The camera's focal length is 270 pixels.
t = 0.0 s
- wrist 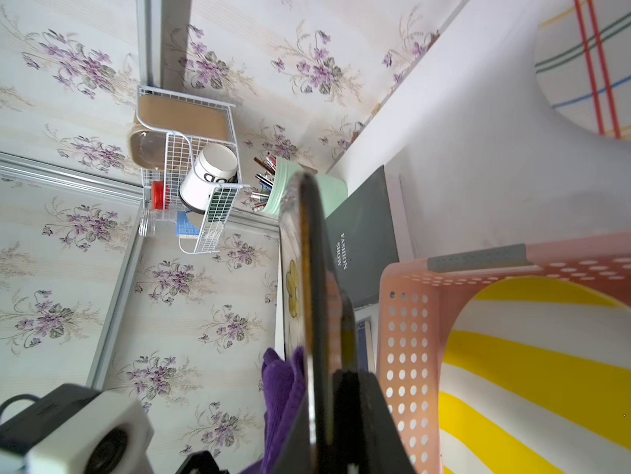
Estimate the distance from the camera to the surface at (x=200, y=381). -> 0.728 m or so.
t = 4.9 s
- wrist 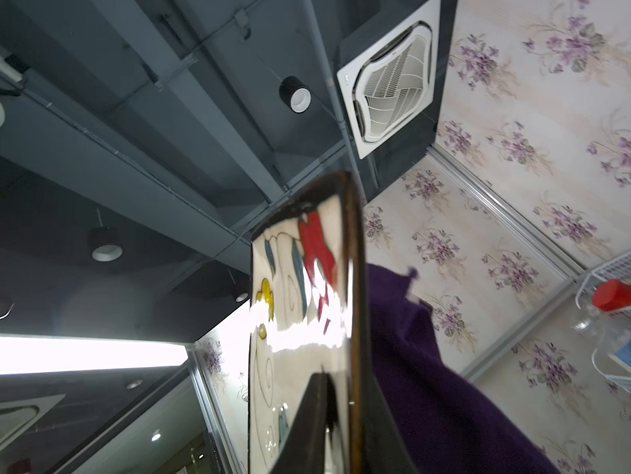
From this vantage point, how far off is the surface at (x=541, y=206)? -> Around 0.646 m.
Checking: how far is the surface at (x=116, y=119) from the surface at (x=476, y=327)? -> They're about 2.579 m apart.
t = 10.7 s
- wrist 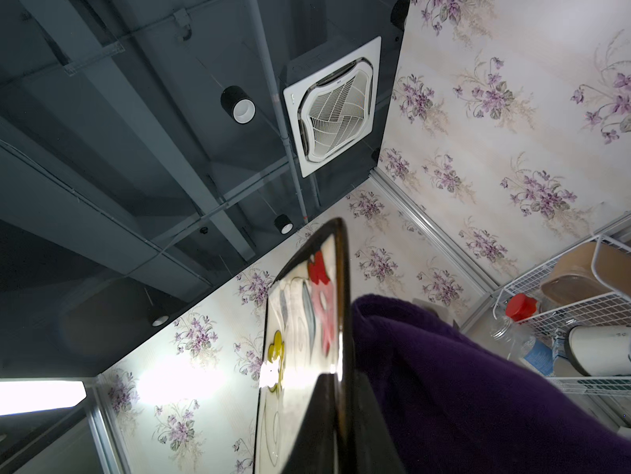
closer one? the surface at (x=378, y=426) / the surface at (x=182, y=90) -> The closer one is the surface at (x=378, y=426).
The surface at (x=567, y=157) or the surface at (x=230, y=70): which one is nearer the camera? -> The surface at (x=567, y=157) is closer to the camera.
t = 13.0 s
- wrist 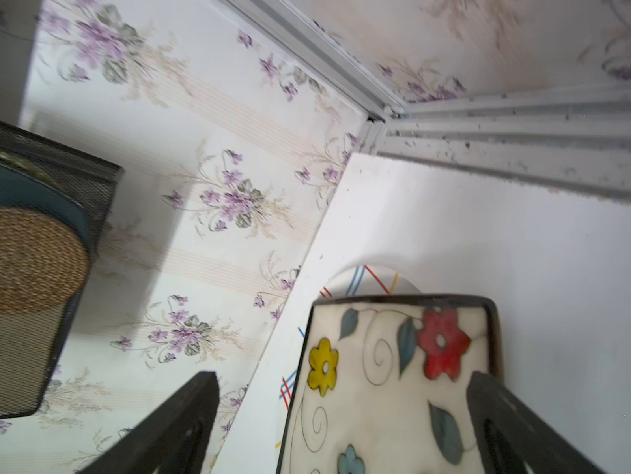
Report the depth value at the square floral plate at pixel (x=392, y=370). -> It's 0.189 m away.
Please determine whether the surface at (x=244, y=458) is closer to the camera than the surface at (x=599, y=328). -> No.
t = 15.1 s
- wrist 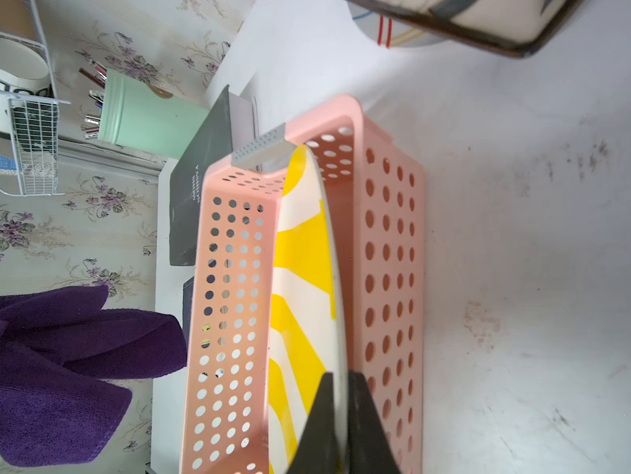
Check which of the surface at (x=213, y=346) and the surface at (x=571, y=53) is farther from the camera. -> Probably the surface at (x=213, y=346).
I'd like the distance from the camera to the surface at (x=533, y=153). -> Somewhere near 0.135 m.
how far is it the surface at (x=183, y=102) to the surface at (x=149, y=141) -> It comes to 0.090 m.
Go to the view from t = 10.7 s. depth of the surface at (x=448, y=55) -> About 0.537 m from the camera.
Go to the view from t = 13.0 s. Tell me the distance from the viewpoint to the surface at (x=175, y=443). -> It's about 0.079 m away.
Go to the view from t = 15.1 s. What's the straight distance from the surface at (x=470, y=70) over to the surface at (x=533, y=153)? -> Around 0.068 m, point to point.
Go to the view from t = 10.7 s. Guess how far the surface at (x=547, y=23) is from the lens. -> Close to 0.380 m.
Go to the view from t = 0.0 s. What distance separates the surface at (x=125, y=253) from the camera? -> 0.739 m.
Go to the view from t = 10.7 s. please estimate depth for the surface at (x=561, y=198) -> It's 0.491 m away.
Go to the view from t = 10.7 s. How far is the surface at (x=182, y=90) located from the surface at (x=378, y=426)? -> Close to 2.780 m.
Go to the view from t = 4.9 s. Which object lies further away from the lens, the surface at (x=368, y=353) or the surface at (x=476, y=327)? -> My answer is the surface at (x=476, y=327).
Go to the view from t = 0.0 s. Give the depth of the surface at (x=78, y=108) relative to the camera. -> That's 0.596 m.
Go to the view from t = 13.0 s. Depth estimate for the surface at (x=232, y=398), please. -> Approximately 0.512 m.
